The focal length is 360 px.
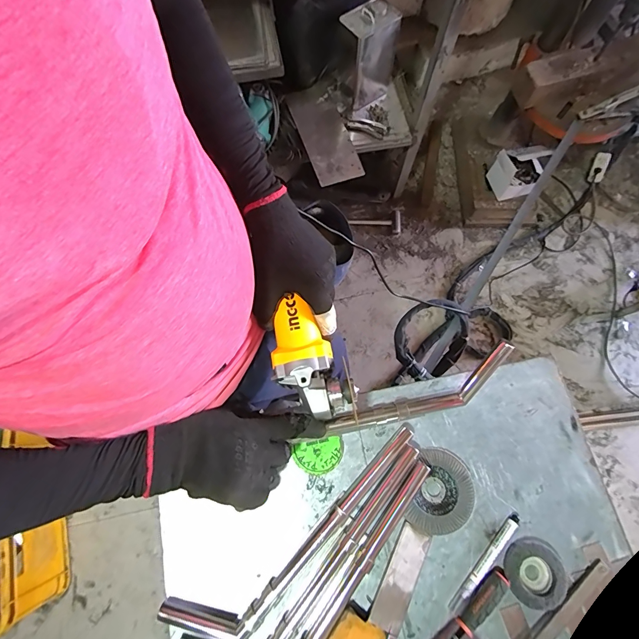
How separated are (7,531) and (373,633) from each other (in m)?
0.379

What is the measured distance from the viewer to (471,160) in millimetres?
1531

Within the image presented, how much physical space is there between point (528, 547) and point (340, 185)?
55.37 inches

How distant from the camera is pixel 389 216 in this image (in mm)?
1547

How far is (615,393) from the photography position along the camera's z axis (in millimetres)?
1341

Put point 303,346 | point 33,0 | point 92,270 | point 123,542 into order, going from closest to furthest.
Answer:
point 33,0
point 92,270
point 303,346
point 123,542

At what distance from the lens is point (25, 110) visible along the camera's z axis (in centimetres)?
15.7

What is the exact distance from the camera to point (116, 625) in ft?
3.883

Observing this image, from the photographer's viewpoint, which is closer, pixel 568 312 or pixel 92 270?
pixel 92 270

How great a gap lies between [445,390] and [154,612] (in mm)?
1322

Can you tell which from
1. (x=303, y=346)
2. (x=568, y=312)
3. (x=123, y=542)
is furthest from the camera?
(x=568, y=312)

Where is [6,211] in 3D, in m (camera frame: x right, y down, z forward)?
(-0.148, -0.051, 0.170)

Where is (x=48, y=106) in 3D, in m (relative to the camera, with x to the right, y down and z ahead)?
(-0.122, -0.096, 0.162)

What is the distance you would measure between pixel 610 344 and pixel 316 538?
152.1cm

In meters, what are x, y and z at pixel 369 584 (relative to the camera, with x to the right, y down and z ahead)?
(0.060, 0.315, 0.427)

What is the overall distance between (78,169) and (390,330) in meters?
1.301

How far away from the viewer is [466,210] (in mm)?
1521

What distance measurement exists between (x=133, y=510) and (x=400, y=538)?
3.925 feet

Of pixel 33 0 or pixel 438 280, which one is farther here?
pixel 438 280

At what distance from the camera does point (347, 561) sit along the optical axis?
0.417 m

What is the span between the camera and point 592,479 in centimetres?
45.2

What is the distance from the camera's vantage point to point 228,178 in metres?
0.390

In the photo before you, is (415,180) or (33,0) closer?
(33,0)
